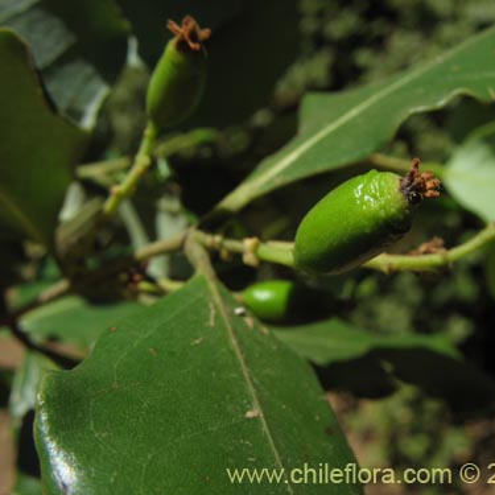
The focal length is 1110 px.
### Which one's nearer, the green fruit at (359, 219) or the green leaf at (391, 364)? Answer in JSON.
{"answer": "green fruit"}

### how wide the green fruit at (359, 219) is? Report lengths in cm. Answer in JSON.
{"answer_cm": 0.7}

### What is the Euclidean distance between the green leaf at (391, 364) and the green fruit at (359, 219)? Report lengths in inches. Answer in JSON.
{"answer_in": 2.0}

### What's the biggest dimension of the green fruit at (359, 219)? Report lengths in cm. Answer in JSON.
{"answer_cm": 1.4}

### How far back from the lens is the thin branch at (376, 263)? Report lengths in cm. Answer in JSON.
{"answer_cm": 11.3}

